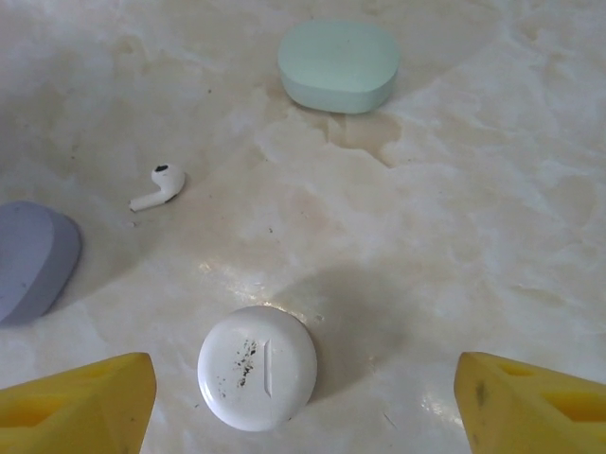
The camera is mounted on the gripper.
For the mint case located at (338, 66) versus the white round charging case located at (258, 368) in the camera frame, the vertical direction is up.
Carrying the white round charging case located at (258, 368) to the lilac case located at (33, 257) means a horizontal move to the left in the frame.
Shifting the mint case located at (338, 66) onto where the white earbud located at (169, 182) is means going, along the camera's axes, 8 centimetres left, 5 centimetres down and 1 centimetre forward.
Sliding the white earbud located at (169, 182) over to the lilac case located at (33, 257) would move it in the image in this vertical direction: down.
